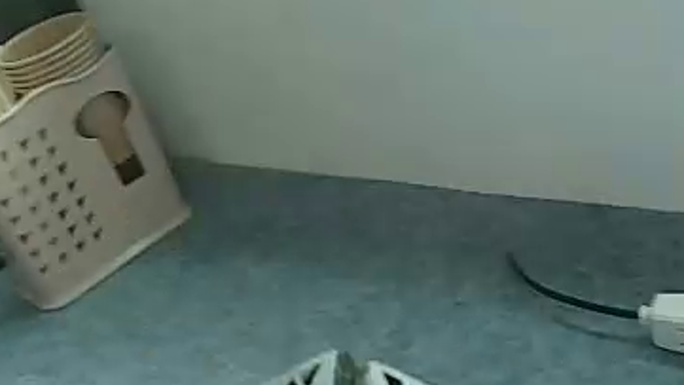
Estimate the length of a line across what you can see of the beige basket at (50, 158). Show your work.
Physical span ≈ 14.9 cm
Edge pixels: (23, 101), (111, 271)
Span in the image = √((111 - 23)² + (271 - 101)²) = 191 px
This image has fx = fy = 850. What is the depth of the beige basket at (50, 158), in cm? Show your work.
Distance from the camera = focal length × physical span / span in the image = 850 × 14.9 / 191 = 66.3 cm
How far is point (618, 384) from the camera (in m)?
0.45
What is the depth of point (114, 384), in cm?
55.0
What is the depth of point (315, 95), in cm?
69.9
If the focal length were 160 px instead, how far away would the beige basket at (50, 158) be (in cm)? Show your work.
Distance from the camera = focal length × physical span / span in the image = 160 × 14.9 / 191 = 12.5 cm
